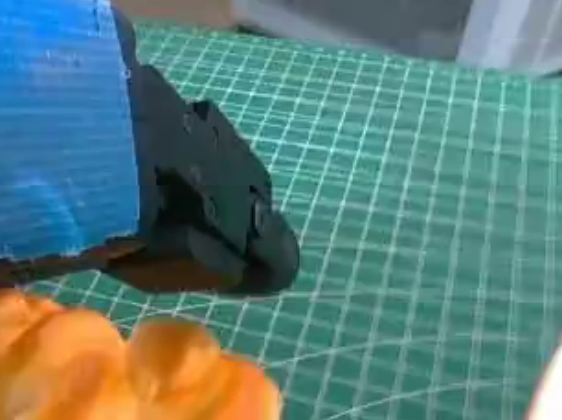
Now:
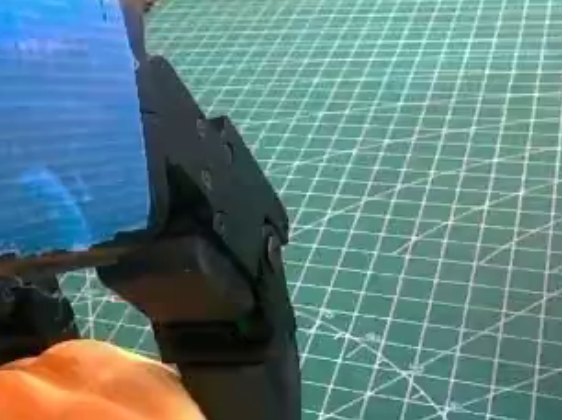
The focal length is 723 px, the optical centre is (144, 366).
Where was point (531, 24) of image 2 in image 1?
[401, 142]
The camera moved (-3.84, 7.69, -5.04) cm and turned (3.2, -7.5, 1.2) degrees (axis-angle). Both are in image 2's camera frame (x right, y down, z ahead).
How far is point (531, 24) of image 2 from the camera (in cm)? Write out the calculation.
In image 1: (401, 142)
Lens distortion: too large to triangulate
Estimated depth ≈ 31.2 cm
